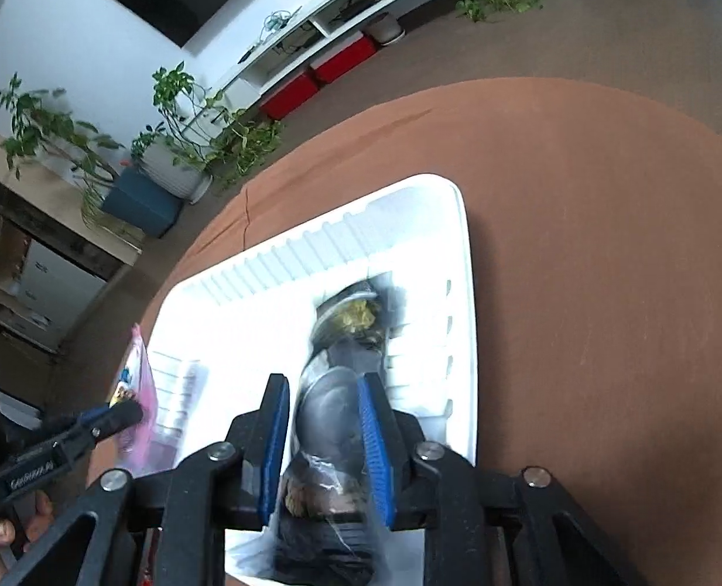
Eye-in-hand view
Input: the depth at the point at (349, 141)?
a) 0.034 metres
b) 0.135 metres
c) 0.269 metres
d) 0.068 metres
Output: c)
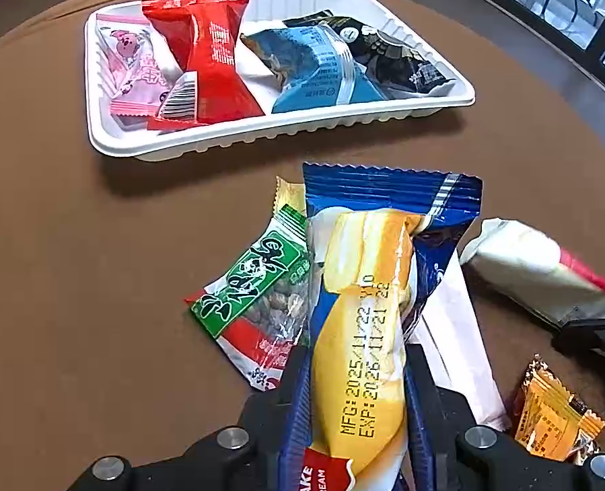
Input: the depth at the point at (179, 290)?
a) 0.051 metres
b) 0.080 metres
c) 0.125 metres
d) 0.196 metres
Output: d)
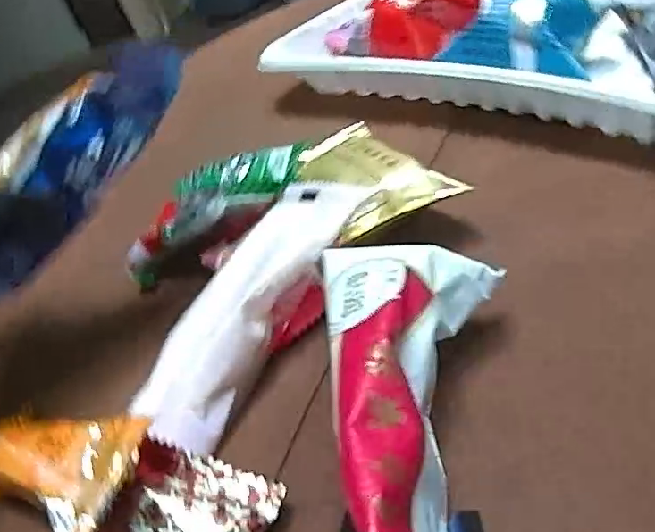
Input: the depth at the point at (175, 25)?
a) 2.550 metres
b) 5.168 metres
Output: a)
